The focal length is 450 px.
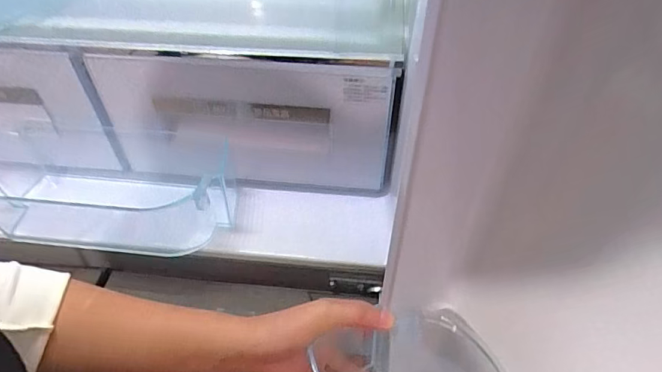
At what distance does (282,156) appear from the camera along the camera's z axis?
0.577m

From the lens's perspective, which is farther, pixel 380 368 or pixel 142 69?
pixel 142 69

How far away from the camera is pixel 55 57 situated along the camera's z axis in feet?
1.654

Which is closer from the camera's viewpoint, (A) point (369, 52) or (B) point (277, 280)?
(A) point (369, 52)

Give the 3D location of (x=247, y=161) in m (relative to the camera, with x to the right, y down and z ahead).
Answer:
(-0.110, -0.033, 0.587)

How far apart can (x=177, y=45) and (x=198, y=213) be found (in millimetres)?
211

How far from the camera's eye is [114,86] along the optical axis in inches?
20.69

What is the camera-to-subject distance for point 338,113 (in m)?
0.512

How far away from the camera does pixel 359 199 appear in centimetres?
60.2

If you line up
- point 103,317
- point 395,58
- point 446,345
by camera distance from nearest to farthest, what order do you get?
point 103,317 → point 446,345 → point 395,58

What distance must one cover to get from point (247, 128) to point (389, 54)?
0.643ft

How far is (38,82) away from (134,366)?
38.6 cm

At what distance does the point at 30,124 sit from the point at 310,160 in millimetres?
383

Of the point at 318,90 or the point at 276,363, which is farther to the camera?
the point at 318,90

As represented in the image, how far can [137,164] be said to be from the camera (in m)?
0.615

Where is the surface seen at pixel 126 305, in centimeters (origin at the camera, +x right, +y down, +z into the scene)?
(-15.5, 9.0, 34.1)

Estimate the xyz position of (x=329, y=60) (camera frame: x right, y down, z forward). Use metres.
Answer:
(-0.002, -0.129, 0.458)

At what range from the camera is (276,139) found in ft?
1.821

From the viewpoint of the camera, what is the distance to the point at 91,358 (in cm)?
32.7

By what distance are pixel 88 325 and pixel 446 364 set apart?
0.965 feet

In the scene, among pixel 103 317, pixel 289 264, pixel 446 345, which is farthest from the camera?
pixel 289 264

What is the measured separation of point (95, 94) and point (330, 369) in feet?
1.362

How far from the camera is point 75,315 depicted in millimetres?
324
